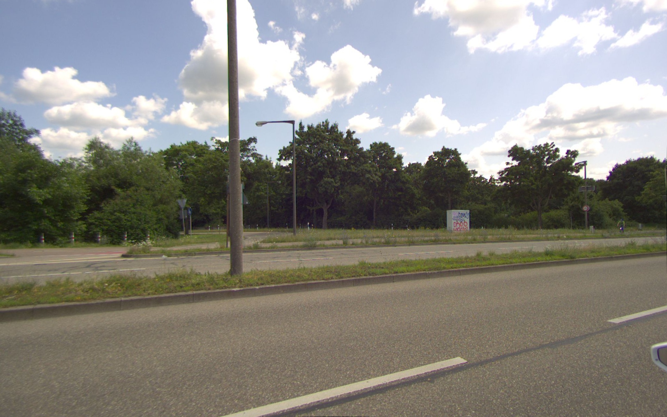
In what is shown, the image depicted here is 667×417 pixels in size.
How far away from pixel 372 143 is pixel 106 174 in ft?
121

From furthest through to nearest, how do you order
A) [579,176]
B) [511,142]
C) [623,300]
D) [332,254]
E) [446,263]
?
[511,142], [579,176], [332,254], [446,263], [623,300]

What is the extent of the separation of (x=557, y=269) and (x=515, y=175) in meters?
42.0

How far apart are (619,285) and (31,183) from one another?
27793mm

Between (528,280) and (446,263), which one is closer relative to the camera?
(528,280)

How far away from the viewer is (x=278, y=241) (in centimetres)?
1794

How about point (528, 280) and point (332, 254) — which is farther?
point (332, 254)

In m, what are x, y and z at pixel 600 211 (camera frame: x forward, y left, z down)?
(52.35, -40.54, 0.07)

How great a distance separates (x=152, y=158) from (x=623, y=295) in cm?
3636

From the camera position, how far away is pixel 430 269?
26.0 feet

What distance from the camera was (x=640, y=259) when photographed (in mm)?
10728

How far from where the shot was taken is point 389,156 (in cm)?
5315

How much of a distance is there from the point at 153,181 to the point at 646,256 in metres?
32.6

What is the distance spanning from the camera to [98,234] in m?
22.3

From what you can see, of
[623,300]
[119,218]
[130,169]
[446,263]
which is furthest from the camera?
[130,169]

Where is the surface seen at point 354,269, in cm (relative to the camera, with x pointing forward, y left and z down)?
(713, -39, 118)

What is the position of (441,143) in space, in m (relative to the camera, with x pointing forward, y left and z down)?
(51.43, -15.83, -9.74)

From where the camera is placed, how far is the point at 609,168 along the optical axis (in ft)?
211

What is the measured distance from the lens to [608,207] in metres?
56.6

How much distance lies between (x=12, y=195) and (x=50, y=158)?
3235 millimetres

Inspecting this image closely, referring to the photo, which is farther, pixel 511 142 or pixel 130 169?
pixel 511 142

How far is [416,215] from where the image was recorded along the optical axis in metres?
52.7

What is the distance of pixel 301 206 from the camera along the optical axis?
223ft
